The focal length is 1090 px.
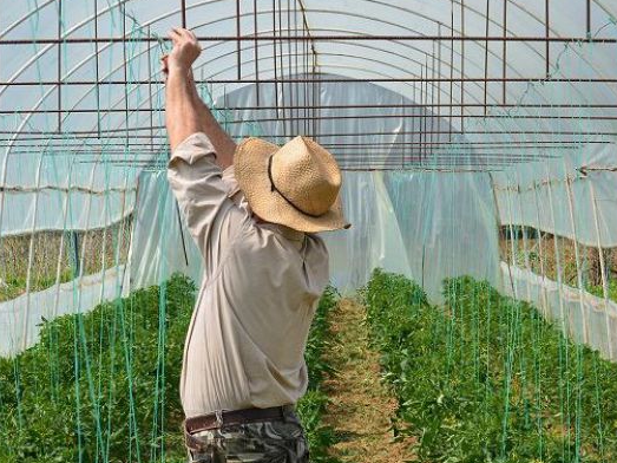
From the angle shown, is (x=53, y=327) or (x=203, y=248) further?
(x=53, y=327)

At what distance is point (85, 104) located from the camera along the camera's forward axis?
54.0 feet

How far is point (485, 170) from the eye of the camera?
61.9 ft

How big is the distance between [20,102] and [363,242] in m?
10.2

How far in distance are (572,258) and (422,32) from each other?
7.83 meters

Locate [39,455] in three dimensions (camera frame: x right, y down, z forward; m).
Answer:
(-1.61, 1.34, 6.65)

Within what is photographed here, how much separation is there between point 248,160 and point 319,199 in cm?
26

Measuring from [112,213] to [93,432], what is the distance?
13.0 meters

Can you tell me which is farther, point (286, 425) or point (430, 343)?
point (430, 343)

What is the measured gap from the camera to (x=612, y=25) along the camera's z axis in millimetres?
10533

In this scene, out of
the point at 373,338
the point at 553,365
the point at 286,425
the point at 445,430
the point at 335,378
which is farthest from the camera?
the point at 373,338

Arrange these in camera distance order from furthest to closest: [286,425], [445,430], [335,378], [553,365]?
[335,378]
[553,365]
[445,430]
[286,425]

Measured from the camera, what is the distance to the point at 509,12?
12.7 metres

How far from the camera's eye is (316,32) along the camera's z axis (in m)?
17.5

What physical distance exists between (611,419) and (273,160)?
5.57 metres

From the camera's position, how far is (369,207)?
74.2 ft

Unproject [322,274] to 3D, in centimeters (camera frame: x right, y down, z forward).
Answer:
(5, 14, 353)

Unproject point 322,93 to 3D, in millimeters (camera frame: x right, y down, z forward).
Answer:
(278, -2693, 21353)

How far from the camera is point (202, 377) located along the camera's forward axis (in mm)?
3282

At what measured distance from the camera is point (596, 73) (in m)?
11.8

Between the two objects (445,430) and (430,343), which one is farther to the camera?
(430,343)

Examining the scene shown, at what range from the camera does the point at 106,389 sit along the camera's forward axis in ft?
28.6

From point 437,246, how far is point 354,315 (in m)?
2.18
